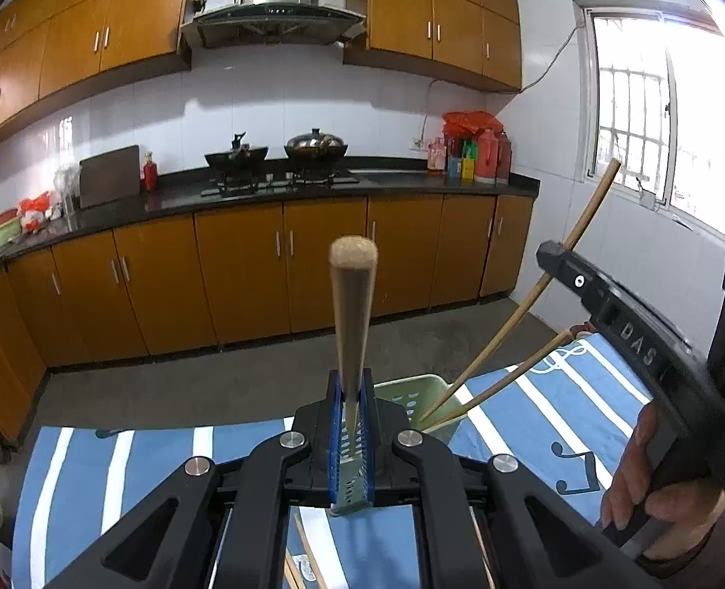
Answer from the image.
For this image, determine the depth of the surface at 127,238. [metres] 0.982 metres
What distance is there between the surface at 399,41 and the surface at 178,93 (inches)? 47.8 inches
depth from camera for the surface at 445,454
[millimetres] 70 millimetres
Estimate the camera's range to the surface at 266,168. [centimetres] 147.0 centimetres
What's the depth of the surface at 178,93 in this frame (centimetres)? 119.0 centimetres
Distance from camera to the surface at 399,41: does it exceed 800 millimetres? Yes
